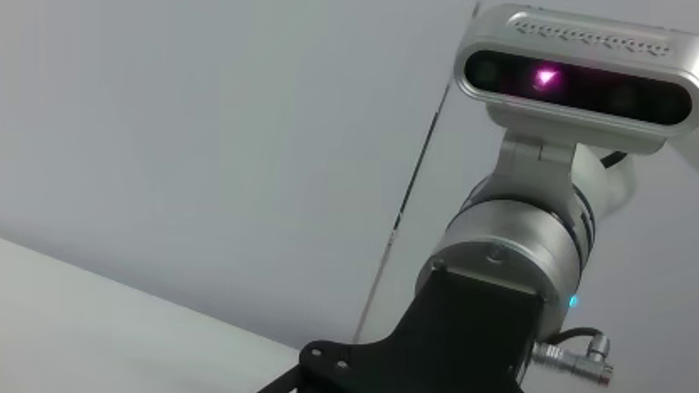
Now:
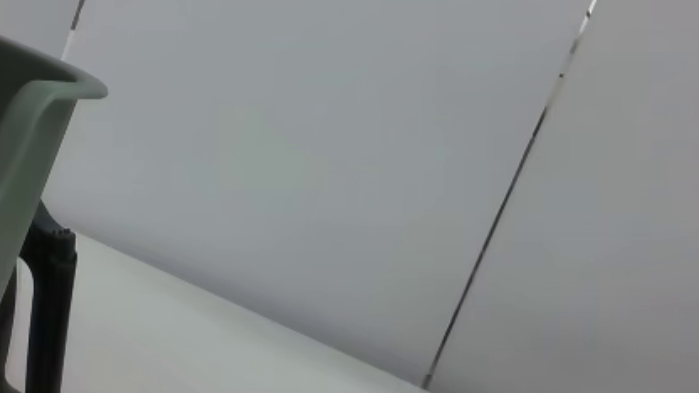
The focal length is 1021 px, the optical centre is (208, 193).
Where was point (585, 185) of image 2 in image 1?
[489, 158]
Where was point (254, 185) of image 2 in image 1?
[165, 176]
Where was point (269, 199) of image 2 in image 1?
[181, 188]
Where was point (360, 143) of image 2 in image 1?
[268, 128]
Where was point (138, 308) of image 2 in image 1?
[54, 310]
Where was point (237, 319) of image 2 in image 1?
[156, 313]
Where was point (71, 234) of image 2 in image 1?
out of view
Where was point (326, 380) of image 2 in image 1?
[248, 368]
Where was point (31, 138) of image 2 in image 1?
out of view
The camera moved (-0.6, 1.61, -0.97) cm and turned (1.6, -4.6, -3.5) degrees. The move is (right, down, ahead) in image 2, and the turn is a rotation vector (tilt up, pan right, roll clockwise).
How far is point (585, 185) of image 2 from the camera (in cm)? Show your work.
Match in image 1: (489, 158)
Lens distortion: small
Corrected for the turn = (489, 158) rotated by (-1.6, 4.6, 3.5) degrees = (580, 206)
Disparity in y = 206 - 185 = 21 px
Pixels from centre = 206 - 193 = 13 px
Depth = (focal length × move down - pixels from centre × move ahead) / disparity = (1021 × 1.61 - 13 × (-0.97)) / 21 = (1643.81 - (-12.61)) / 21 = 1656.42 / 21 = 78.9 cm
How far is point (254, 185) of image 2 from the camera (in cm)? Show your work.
Match in image 1: (165, 176)
Lens distortion: small
Corrected for the turn = (165, 176) rotated by (-1.6, 4.6, 3.5) degrees = (247, 204)
Disparity in y = 204 - 185 = 19 px
Pixels from centre = 204 - 193 = 11 px
Depth = (focal length × move down - pixels from centre × move ahead) / disparity = (1021 × 1.61 - 11 × (-0.97)) / 19 = (1643.81 - (-10.67)) / 19 = 1654.48 / 19 = 87.1 cm
